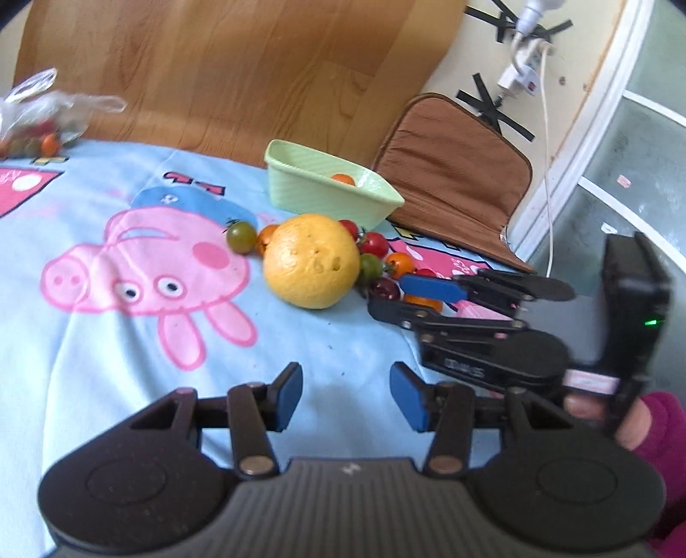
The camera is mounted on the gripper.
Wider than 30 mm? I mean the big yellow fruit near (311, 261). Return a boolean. True
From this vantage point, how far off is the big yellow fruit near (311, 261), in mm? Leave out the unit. 203
